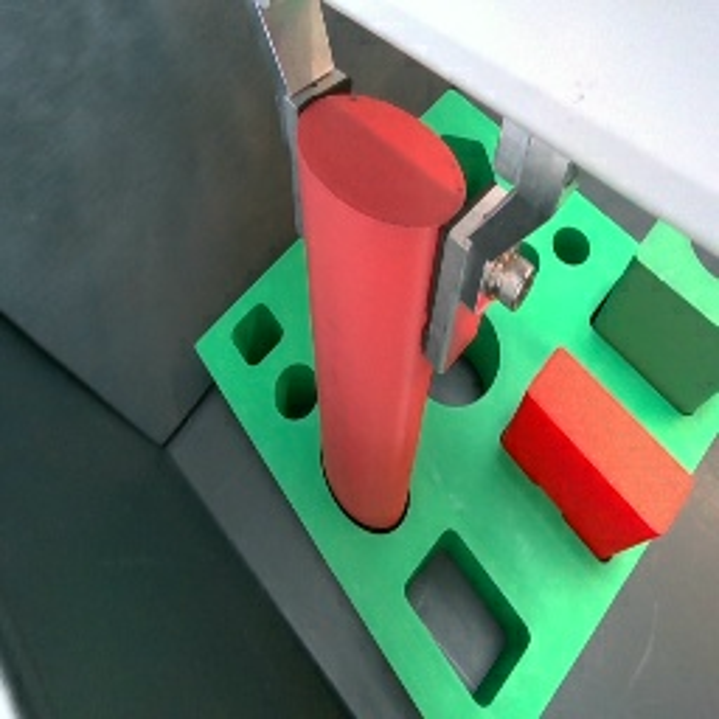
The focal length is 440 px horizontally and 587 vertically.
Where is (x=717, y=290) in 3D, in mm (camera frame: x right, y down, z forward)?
(163, -24, 194)

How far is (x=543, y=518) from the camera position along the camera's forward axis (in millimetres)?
217

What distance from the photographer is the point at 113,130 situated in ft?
0.874

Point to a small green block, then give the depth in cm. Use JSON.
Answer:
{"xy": [661, 327], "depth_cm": 21.2}

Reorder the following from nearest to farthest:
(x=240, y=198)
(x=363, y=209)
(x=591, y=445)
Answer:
(x=363, y=209), (x=591, y=445), (x=240, y=198)

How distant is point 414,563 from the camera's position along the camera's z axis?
21.6cm

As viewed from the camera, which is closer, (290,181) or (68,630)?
(68,630)

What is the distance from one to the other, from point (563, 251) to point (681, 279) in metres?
0.097

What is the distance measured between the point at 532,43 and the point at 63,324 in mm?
284

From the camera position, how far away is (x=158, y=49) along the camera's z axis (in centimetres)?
27.2

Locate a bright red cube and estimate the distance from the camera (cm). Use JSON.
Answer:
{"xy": [594, 450], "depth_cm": 17.5}

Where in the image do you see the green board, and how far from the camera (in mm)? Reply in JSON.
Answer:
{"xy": [352, 577], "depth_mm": 217}

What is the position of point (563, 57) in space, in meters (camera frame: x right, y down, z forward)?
(0.033, -0.036, 0.068)

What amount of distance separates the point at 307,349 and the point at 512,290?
16.9 centimetres

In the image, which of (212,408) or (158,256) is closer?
(158,256)

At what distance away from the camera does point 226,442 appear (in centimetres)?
29.9

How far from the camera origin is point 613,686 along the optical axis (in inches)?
9.13

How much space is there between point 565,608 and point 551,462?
53 mm

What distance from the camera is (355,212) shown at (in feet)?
0.365

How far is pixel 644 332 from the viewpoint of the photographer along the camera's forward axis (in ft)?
0.727
